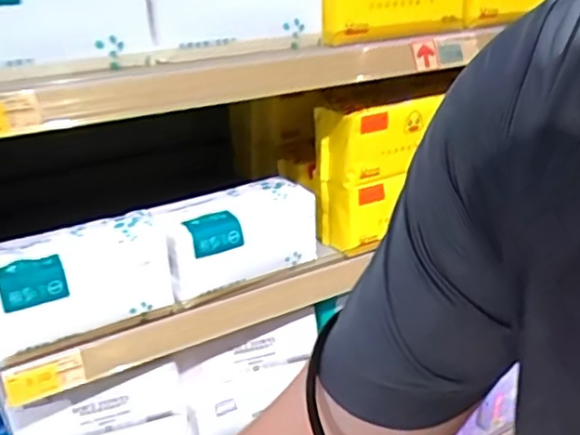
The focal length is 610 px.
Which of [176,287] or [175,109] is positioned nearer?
[175,109]

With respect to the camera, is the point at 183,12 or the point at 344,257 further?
the point at 344,257

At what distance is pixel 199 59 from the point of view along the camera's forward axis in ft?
2.111

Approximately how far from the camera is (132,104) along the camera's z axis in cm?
60.0

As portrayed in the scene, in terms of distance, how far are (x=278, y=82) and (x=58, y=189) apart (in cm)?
51.6

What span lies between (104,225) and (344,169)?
0.316 metres

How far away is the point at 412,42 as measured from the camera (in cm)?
74.5

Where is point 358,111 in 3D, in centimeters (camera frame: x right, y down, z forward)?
(8.8, -13.7, 77.7)

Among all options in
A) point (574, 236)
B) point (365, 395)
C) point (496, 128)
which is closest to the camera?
point (574, 236)

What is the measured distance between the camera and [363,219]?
83.5 centimetres

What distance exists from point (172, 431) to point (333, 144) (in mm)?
446

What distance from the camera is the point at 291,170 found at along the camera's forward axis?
902mm

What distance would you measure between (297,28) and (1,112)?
322mm

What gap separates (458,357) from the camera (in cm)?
26.9

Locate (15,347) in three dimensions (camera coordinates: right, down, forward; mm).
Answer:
(-294, 139, 665)

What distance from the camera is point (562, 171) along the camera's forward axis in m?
0.216

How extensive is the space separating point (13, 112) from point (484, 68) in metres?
0.446

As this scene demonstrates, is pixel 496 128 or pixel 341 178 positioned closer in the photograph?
pixel 496 128

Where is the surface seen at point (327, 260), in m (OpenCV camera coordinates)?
(0.052, 0.060, 0.837)

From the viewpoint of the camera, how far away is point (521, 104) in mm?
232

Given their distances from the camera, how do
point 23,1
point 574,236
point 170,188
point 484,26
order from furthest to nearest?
point 170,188 > point 484,26 > point 23,1 > point 574,236

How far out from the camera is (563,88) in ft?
0.722

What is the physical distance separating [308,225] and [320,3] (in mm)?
278
